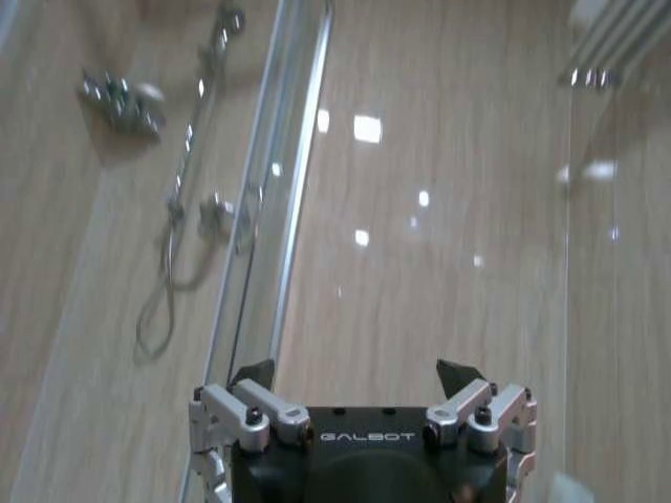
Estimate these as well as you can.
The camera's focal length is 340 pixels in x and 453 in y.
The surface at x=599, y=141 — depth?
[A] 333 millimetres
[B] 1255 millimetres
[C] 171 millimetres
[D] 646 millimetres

B

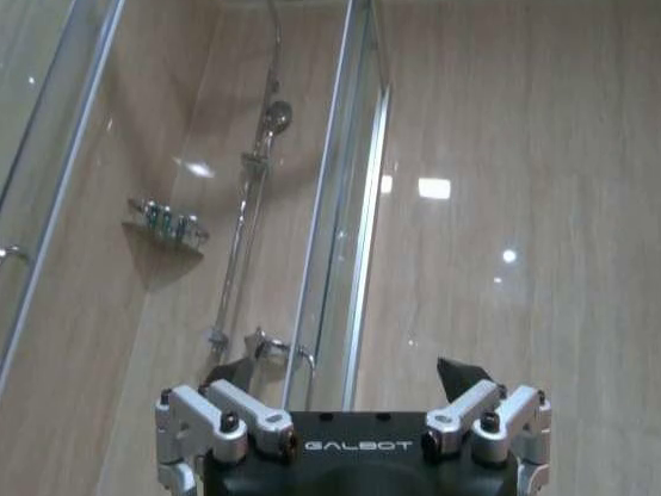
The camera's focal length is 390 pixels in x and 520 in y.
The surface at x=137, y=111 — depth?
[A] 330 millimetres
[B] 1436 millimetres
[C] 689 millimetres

B

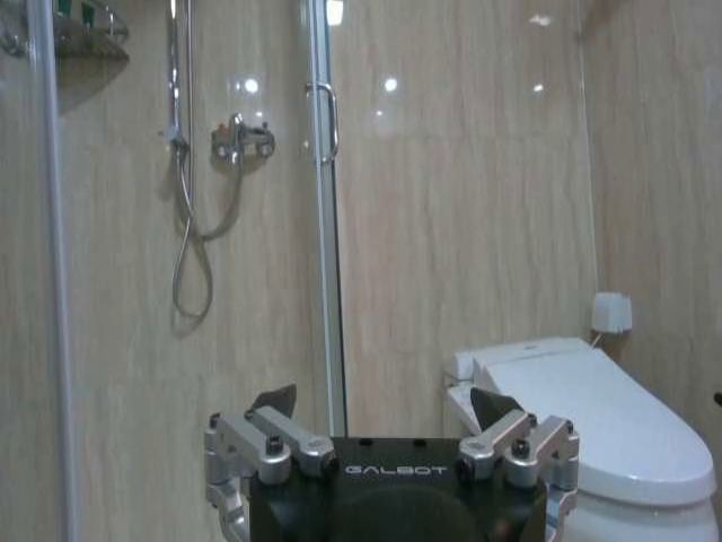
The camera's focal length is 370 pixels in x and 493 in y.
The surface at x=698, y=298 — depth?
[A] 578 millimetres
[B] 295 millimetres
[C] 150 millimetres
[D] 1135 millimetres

D

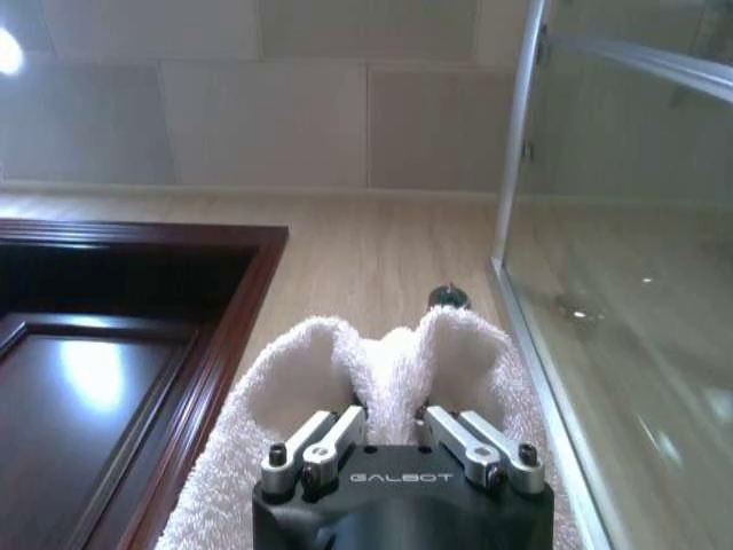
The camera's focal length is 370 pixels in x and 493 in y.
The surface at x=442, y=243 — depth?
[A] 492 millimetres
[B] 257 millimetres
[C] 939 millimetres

C

